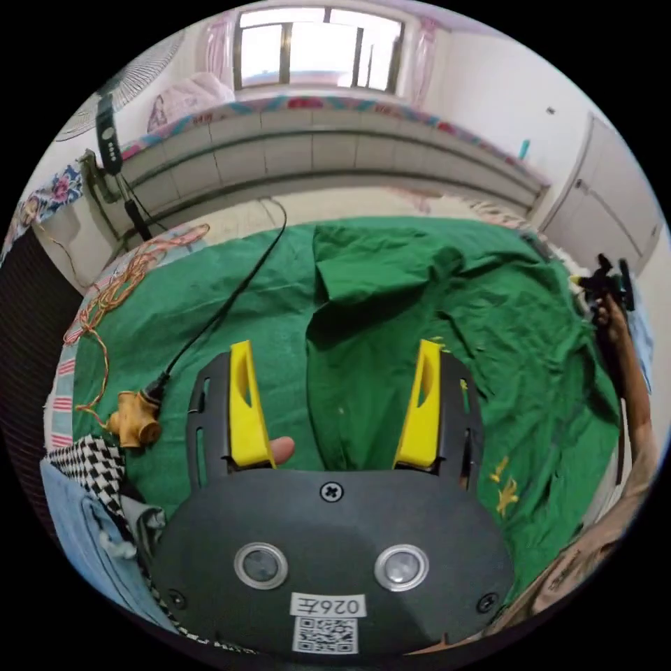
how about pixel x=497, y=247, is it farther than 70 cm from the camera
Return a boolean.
false
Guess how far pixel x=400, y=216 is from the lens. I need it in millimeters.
387
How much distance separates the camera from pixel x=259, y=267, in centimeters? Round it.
28
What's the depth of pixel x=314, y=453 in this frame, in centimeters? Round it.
18
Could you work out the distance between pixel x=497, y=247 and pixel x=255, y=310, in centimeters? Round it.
58
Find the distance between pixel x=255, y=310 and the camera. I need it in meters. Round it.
0.26
